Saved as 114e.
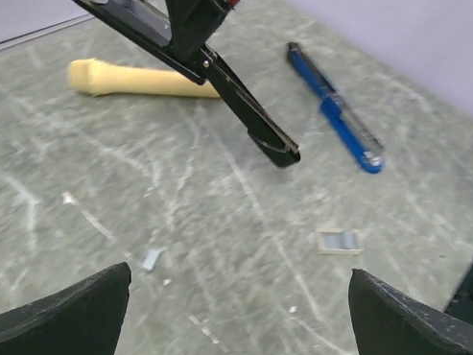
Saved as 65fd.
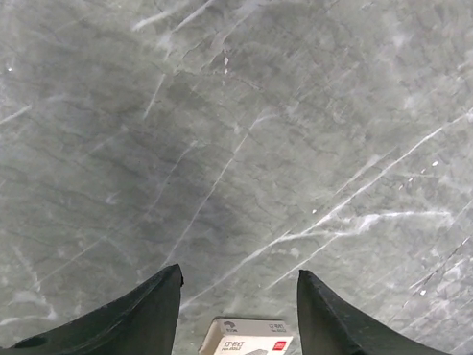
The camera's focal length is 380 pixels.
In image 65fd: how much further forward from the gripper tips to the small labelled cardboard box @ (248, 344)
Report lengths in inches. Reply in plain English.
Along the tool axis, the small labelled cardboard box @ (248, 344) sits beyond the tool tip by 0.5 in.

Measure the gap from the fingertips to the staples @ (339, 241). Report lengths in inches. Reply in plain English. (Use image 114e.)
Distance from the fingertips to the staples @ (339, 241): 13.4 in.

